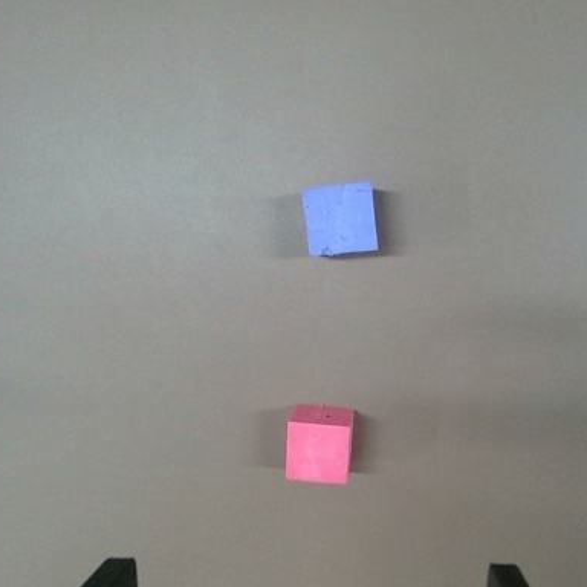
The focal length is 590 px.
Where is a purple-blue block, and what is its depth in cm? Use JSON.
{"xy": [340, 213], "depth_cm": 51.8}
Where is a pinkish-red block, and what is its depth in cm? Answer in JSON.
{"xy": [320, 428], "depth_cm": 56.2}
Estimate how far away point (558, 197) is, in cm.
55.8
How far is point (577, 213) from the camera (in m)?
0.560
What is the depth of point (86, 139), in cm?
57.1
